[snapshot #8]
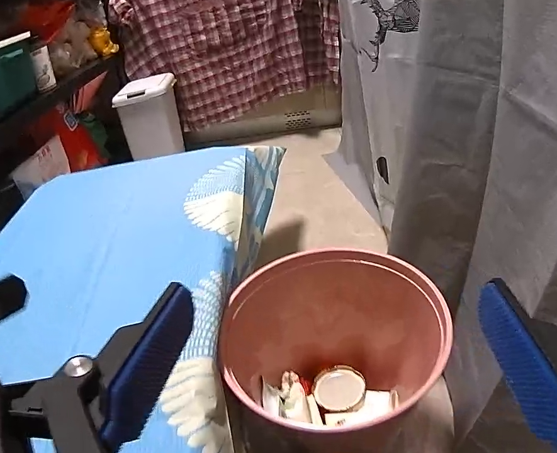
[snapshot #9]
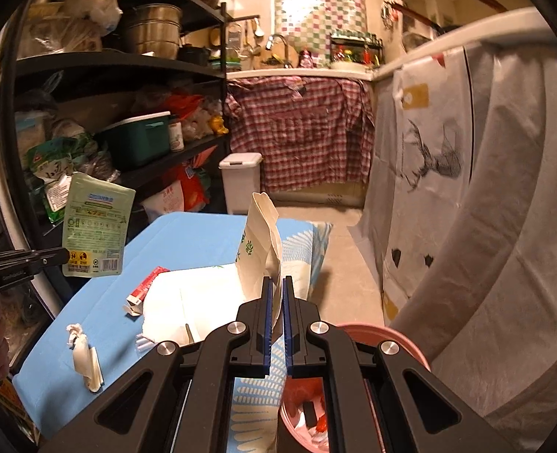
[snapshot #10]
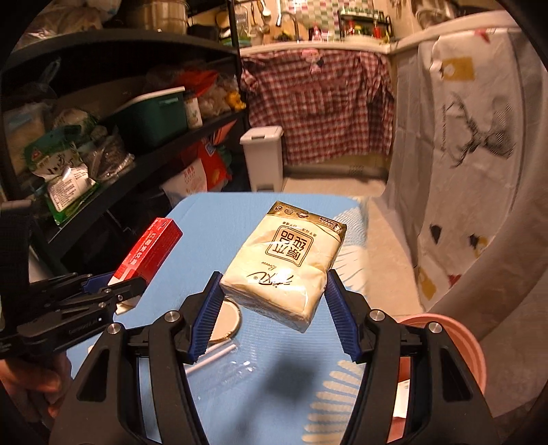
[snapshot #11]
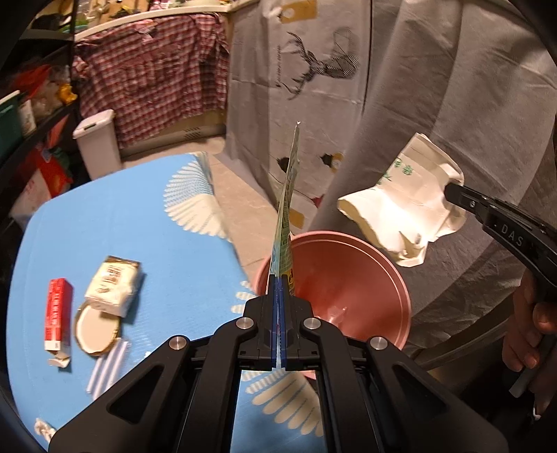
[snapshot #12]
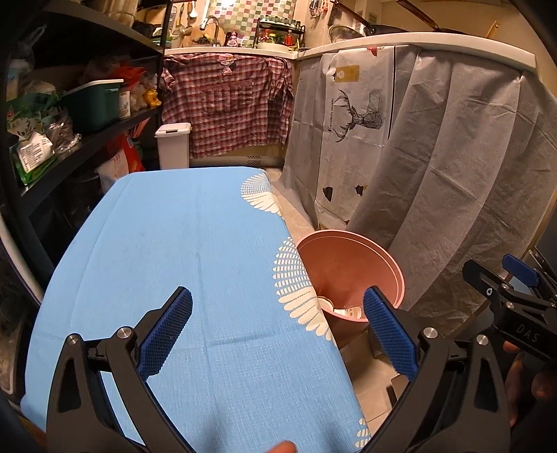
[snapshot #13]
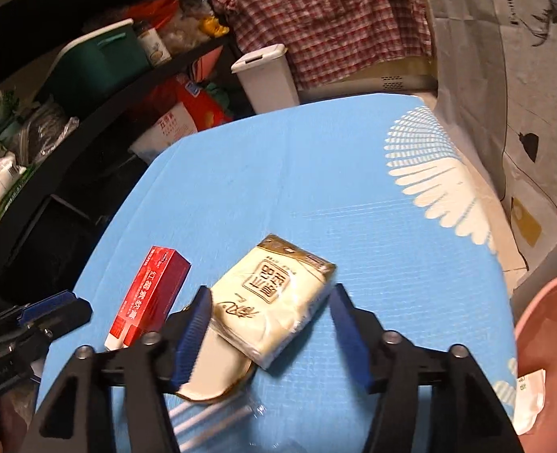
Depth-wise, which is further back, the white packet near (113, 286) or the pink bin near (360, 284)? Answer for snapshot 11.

The pink bin

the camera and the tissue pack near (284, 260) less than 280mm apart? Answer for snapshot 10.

Yes

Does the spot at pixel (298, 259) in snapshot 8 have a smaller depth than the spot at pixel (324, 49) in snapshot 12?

Yes

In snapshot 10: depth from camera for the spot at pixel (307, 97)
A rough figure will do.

962mm

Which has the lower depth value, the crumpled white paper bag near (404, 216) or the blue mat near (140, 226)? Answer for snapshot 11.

The crumpled white paper bag

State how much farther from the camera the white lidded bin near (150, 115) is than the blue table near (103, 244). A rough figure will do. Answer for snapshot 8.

678mm

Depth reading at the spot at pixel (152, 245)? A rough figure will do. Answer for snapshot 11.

266mm

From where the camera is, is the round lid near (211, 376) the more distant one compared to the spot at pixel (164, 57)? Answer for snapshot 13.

No

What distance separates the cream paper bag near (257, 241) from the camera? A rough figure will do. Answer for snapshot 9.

154mm

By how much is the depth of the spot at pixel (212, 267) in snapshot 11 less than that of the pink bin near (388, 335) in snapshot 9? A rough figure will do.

85mm

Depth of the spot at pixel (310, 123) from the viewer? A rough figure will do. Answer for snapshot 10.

1045mm

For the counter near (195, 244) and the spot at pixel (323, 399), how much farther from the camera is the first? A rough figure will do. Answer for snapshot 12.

177mm

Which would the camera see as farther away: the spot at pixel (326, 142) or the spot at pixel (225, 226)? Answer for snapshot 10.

The spot at pixel (326, 142)

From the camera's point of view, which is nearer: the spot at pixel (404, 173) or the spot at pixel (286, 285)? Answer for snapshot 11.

The spot at pixel (286, 285)

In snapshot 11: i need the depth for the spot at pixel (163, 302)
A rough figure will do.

213mm

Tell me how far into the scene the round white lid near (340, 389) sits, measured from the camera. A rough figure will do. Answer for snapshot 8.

533mm

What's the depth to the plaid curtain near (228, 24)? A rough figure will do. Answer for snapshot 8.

1225mm

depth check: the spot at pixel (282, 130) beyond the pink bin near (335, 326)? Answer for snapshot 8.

Yes

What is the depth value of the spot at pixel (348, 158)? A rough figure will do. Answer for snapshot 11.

367mm

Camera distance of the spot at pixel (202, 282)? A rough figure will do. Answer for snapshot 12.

295mm

